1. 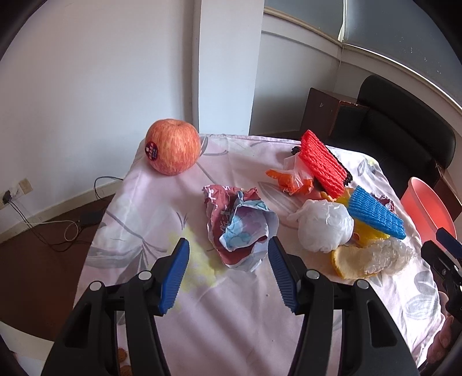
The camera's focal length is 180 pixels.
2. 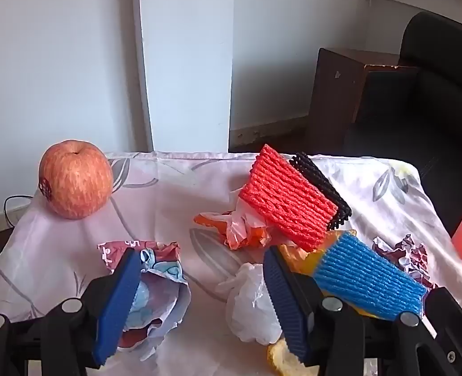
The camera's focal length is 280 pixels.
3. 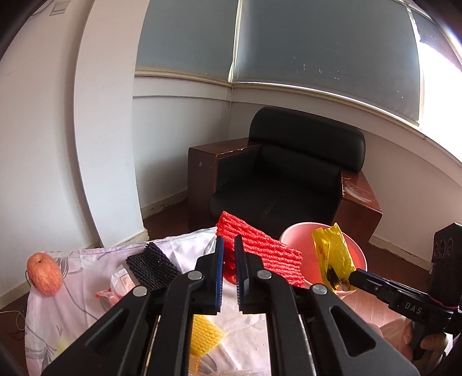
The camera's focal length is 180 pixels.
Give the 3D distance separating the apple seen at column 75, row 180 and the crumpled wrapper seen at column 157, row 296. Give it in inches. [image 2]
5.2
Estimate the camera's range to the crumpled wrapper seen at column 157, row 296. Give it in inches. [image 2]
7.6
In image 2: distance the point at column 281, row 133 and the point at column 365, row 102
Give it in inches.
25.7
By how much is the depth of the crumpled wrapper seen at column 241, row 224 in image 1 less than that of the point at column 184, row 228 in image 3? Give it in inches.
37.1
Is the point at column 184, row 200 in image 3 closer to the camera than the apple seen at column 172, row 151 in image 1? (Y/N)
N
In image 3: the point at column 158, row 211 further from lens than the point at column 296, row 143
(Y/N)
Y
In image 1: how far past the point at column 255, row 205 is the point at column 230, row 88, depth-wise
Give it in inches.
18.9
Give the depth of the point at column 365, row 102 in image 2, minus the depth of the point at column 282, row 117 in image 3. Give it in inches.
-13.7
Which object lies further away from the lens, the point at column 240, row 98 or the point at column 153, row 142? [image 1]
point at column 240, row 98
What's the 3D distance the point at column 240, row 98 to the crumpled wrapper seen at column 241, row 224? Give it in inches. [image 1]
28.3
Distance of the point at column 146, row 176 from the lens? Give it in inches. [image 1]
9.2
